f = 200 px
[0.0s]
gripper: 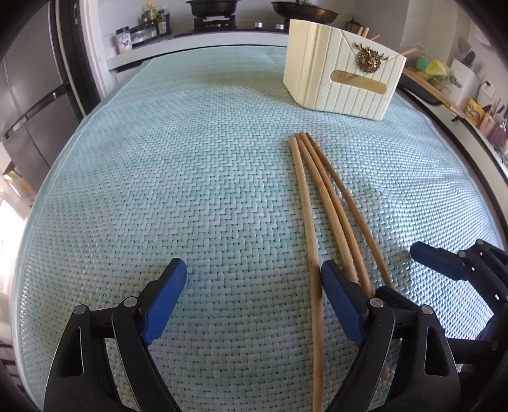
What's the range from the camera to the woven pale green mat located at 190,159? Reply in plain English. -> Roughly 17.0 centimetres from the viewpoint.
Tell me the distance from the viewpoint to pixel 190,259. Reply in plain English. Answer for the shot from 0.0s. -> Depth: 11.9 centimetres.
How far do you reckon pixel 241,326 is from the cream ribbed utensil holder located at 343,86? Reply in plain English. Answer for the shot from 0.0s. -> Around 27.7 centimetres.
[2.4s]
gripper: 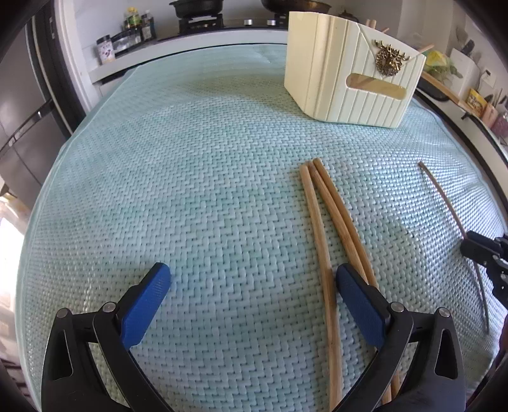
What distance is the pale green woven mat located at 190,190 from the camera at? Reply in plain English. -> Close to 14.2 centimetres.
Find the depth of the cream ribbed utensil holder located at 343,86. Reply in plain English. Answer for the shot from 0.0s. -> Somewhere near 19.6 centimetres.
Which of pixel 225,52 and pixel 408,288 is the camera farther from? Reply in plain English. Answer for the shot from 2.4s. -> pixel 225,52
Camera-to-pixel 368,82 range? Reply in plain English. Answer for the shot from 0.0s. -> It's roughly 18.6 centimetres from the lens.
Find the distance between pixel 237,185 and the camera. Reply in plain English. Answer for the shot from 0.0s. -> Estimated at 15.4 centimetres.
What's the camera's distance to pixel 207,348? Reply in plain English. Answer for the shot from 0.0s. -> Roughly 8.8 centimetres.
